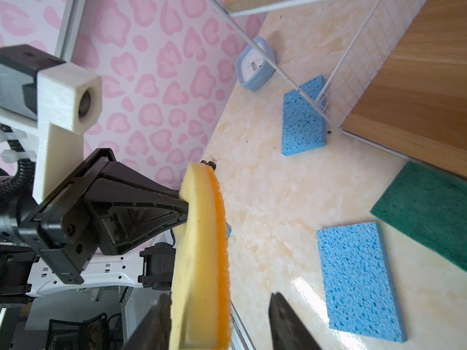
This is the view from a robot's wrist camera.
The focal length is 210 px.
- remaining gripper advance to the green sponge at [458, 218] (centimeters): 10.4
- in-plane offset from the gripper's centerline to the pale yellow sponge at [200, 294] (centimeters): left: 0.9; up: 0.2
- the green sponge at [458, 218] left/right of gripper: right
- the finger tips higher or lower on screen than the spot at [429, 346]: higher
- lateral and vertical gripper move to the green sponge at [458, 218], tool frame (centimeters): right: 22.8; down: 2.6
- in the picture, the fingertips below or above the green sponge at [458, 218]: below
